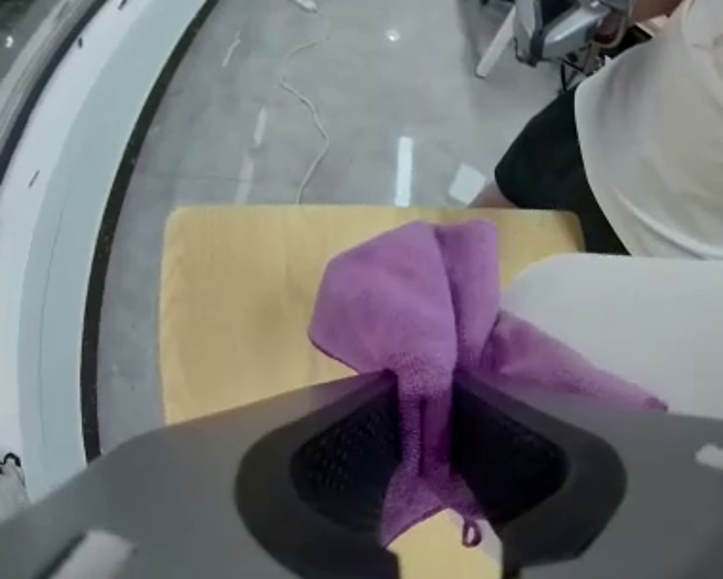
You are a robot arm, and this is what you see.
Tell me whether the cloth at 432,317 is closer to the camera than the surface at 507,261. Reply YES or NO. YES
